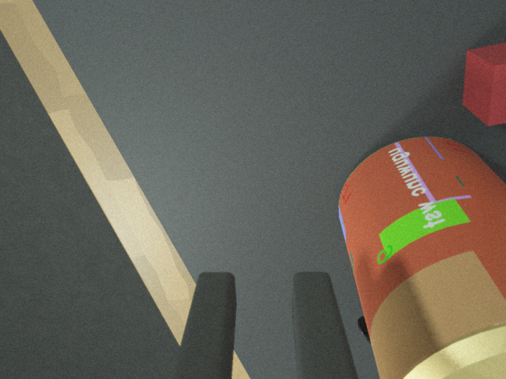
Input: Distance of the can from the gripper fingertips, in cm? Write numbers in words.
Output: six centimetres
Input: Distance of the spot at [29, 67] from the gripper fingertips, in cm? Write numbers in words.
Output: fifteen centimetres
Input: Distance of the spot at [405, 143] from the gripper fingertips, in cm? Write numbers in words.
Output: eleven centimetres
Input: Distance of the spot at [209, 223] from the gripper fingertips, in cm? Write numbers in words.
Output: eleven centimetres
